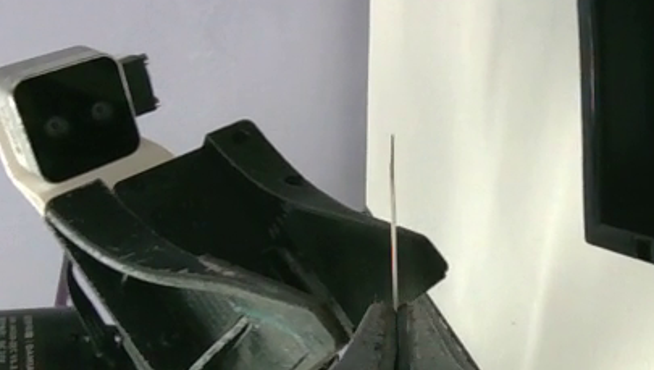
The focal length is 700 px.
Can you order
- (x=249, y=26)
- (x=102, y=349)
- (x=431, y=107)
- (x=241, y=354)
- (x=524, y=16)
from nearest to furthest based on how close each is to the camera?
(x=241, y=354), (x=102, y=349), (x=524, y=16), (x=431, y=107), (x=249, y=26)

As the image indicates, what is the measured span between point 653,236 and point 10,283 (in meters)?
0.688

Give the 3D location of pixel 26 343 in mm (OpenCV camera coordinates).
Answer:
(-122, 66, 297)

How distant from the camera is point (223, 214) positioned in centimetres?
27.0

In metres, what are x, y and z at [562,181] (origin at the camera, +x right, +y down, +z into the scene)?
(0.139, -0.002, 0.398)

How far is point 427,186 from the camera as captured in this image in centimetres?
60.5

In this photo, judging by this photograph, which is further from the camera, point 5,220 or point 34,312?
point 5,220

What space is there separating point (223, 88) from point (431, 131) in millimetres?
251

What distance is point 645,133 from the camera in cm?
24.4

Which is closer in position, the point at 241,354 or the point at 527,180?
the point at 241,354

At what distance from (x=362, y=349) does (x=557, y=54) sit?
0.322m

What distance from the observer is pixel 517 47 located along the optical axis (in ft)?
1.414

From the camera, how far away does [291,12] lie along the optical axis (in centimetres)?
71.8

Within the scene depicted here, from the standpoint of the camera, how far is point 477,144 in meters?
0.502

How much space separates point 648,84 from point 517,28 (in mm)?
195

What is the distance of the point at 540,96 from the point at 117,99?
246 mm

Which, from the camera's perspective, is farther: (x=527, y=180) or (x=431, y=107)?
(x=431, y=107)

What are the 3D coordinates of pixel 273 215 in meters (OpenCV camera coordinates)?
(-0.018, 0.011, 0.256)

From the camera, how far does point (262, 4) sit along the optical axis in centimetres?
70.7

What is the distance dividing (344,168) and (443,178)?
0.255 meters

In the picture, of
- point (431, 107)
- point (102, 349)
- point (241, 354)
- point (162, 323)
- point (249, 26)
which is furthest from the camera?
point (249, 26)

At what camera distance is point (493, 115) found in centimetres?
47.2

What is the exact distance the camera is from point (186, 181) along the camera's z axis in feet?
0.895
